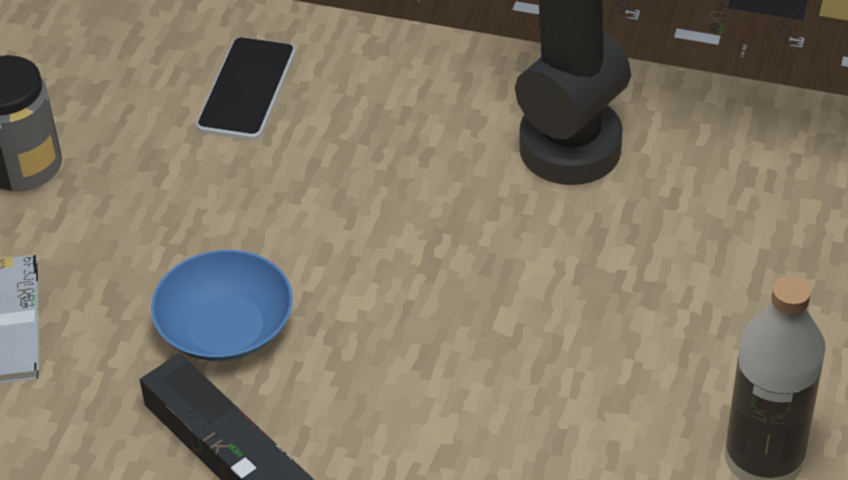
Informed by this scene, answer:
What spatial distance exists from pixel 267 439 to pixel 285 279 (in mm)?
187

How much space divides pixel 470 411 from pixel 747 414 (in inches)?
10.17

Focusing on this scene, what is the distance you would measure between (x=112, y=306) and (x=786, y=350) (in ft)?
2.124

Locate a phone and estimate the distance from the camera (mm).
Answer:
(246, 88), 2076 mm

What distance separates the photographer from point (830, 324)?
1.851 m

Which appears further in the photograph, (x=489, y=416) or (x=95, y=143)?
(x=95, y=143)

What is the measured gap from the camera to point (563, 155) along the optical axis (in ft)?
6.431

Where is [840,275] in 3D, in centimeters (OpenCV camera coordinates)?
(39.2, 3.3, 189.2)

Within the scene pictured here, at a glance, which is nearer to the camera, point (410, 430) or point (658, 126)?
point (410, 430)

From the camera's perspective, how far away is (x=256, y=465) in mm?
1709

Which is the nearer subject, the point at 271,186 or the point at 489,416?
the point at 489,416

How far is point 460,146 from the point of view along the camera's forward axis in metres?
2.022

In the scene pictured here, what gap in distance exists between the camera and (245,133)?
6.663ft

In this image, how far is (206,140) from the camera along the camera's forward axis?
2.037 metres

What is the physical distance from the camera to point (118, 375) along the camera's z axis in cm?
183.1

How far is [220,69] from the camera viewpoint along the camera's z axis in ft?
6.882

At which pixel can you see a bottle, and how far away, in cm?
[775,387], 162.8 cm

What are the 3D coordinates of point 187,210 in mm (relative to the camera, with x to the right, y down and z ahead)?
(-232, -29, 1971)

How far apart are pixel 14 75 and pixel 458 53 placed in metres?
0.470
